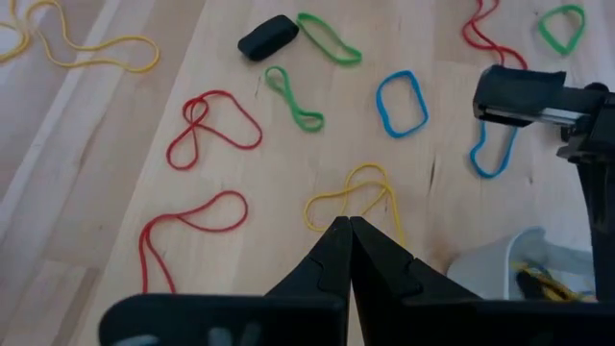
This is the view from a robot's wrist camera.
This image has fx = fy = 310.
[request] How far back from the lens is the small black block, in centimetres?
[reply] 28.5
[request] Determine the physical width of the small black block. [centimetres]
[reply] 2.7
